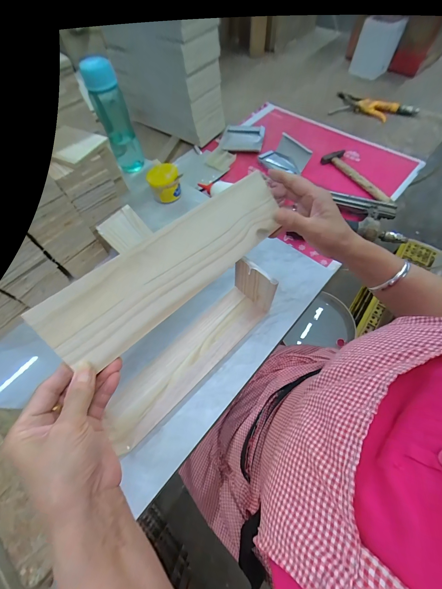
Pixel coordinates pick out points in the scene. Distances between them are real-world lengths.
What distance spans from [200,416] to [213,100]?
0.88 metres

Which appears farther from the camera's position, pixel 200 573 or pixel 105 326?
pixel 200 573

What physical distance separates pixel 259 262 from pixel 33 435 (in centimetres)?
45.8

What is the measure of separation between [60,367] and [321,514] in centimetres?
24.9

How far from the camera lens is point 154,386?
0.42 metres

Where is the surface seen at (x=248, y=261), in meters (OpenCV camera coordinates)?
(0.045, -0.054, 0.395)

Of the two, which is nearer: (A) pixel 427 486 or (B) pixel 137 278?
(A) pixel 427 486

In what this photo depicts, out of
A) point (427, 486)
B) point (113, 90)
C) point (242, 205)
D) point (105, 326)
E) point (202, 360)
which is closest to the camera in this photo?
point (427, 486)

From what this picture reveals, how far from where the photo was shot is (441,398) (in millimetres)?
159

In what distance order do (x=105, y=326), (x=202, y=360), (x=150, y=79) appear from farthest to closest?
1. (x=150, y=79)
2. (x=202, y=360)
3. (x=105, y=326)

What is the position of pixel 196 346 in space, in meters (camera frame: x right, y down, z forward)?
(-0.046, 0.098, 0.455)

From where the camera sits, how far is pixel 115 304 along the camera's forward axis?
0.26 m

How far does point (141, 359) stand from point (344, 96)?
3.696ft

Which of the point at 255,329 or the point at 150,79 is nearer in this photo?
the point at 255,329

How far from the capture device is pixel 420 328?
226 mm

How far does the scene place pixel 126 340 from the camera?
26.4 centimetres

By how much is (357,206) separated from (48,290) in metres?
0.72

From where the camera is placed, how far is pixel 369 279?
0.35m

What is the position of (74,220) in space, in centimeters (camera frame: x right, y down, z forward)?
(-28.2, -14.3, 46.2)

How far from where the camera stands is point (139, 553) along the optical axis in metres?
0.19

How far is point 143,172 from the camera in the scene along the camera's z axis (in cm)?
70.3

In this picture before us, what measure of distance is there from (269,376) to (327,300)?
1.596 feet

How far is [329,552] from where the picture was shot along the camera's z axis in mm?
142
